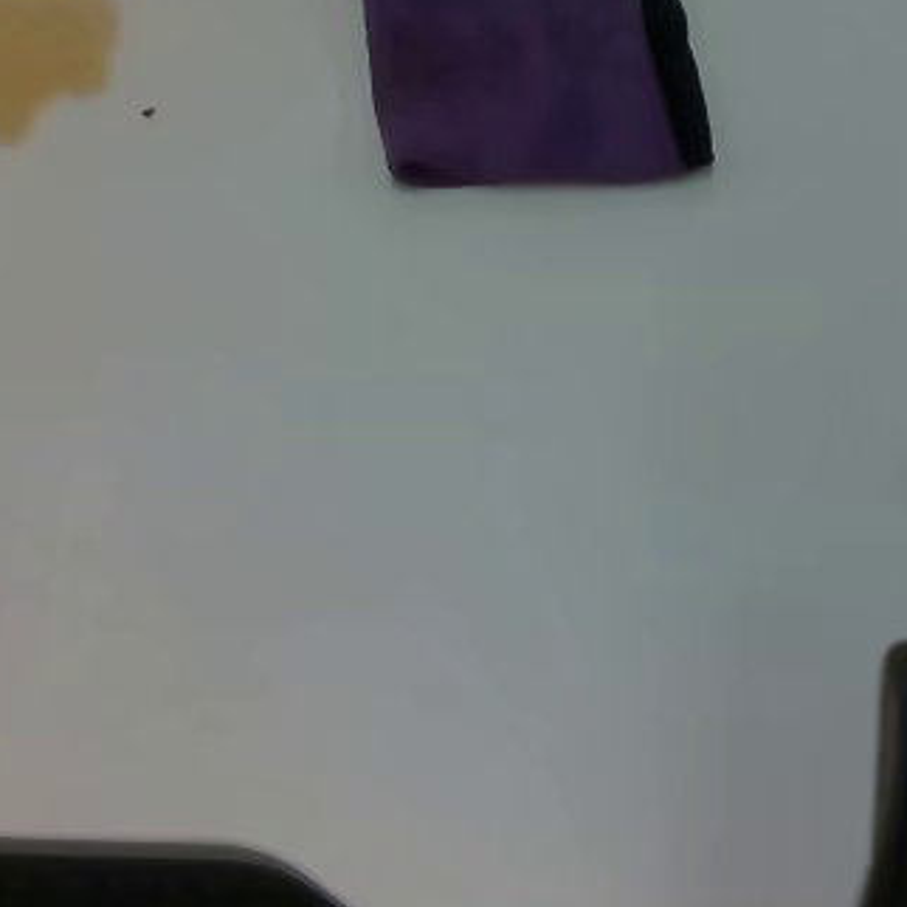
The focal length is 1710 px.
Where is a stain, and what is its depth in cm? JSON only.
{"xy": [1, 57], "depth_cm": 60.5}
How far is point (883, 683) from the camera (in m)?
0.481
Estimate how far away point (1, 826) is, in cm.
46.5
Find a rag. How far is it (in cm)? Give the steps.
Pixel: (533, 57)
Edges: (371, 60), (685, 27)
Size in pixels = sqrt((685 - 371)^2 + (60 - 27)^2) = 316 px
True size ≈ 11.0 cm
Depth = focal length * true size / size in pixels = 1710 * 11.0 / 316 = 59.5 cm
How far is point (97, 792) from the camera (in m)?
0.470
